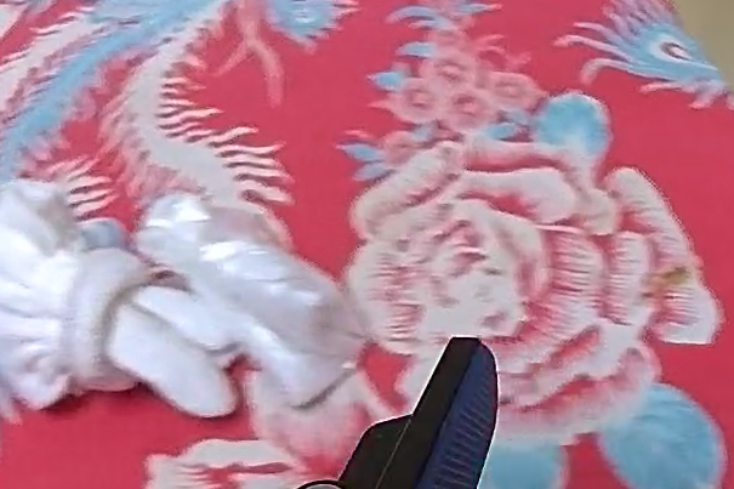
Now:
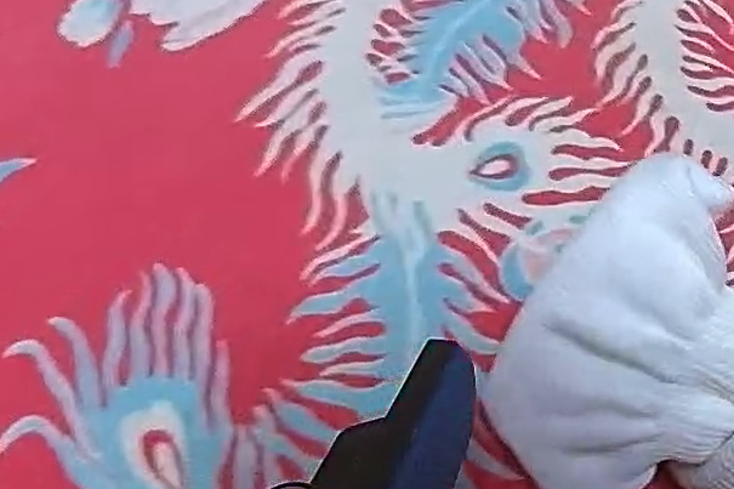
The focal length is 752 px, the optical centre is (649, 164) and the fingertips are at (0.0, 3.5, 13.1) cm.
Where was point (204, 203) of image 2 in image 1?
out of view
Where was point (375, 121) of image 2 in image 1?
out of view
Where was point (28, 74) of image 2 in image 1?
out of view
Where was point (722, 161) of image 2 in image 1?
[172, 172]
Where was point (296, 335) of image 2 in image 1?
out of view
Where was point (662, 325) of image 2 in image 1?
[15, 283]
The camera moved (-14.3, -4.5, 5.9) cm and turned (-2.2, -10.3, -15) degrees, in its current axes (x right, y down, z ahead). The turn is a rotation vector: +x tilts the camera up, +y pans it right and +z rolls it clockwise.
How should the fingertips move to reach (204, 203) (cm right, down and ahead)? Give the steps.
Same point in image 1: out of view, so can't triangulate
Depth by eye ≈ 16.1 cm
Right of the camera ≈ -10.9 cm
Down from the camera ≈ 1.0 cm
Offset = (right, down, depth) - fingertips = (-10.9, 1.0, 16.1) - (0.0, 3.5, 13.1) = (-10.9, -2.5, 3.0) cm
Would the fingertips close on that exact spot? no
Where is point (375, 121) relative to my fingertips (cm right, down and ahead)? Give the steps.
Same point in image 1: out of view, so can't triangulate
Depth by eye ≈ 18.6 cm
Right of the camera ≈ -7.1 cm
Down from the camera ≈ -1.1 cm
Offset = (right, down, depth) - fingertips = (-7.1, -1.1, 18.6) - (0.0, 3.5, 13.1) = (-7.1, -4.6, 5.5) cm
Would the fingertips close on that exact spot? no
